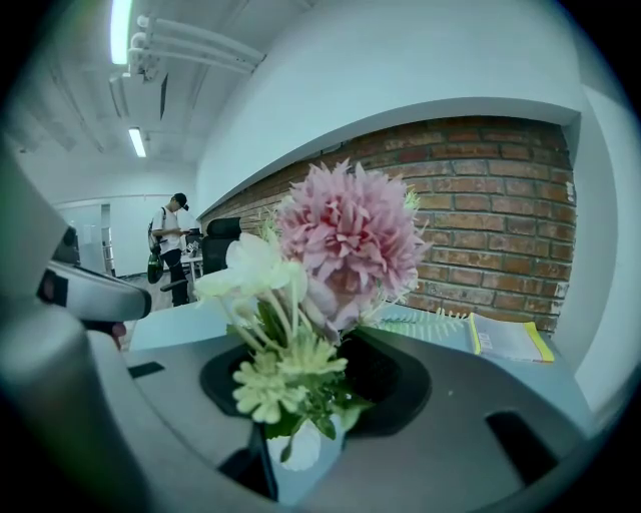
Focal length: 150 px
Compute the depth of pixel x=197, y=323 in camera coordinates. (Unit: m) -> 0.387 meters.
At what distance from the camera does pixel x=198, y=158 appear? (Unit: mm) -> 2998 millimeters.
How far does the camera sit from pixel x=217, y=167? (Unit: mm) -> 1579 millimeters.
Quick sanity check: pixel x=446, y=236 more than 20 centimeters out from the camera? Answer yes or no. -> Yes.
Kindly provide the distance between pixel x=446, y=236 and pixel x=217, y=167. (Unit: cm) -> 232.0 centimeters.
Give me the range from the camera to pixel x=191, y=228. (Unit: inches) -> 119.5 inches.
